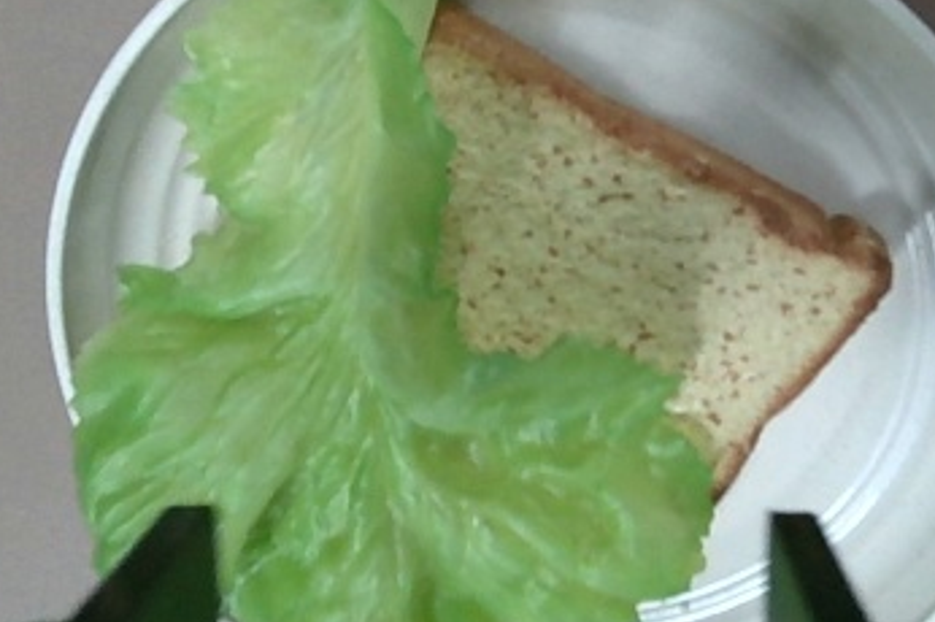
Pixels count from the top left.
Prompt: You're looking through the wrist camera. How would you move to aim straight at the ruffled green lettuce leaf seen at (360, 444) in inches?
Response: left by 1.2 inches / up by 0.1 inches

